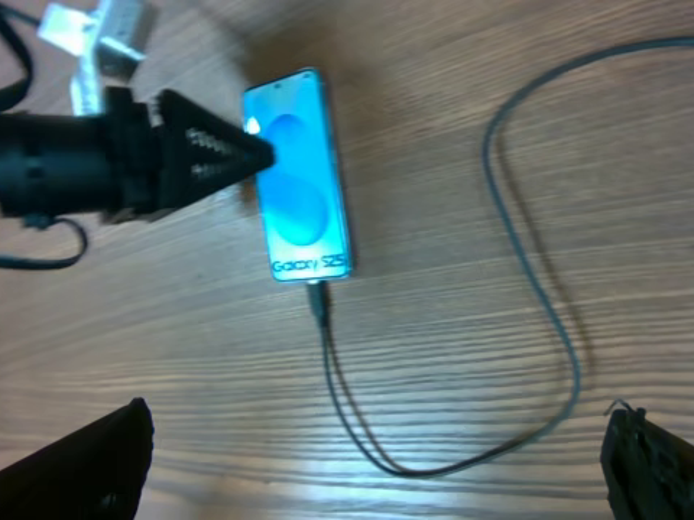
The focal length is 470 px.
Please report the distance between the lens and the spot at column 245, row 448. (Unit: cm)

The camera is 42.2 centimetres from the spot at column 245, row 448.

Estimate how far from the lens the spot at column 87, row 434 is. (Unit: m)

About 0.080 metres from the camera.

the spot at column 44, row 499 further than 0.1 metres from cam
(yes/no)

no

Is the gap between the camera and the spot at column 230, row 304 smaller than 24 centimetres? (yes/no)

no

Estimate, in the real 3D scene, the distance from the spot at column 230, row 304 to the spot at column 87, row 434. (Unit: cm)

Around 32.8 centimetres.

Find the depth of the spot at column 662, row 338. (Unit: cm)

Roughly 25.1 centimetres.

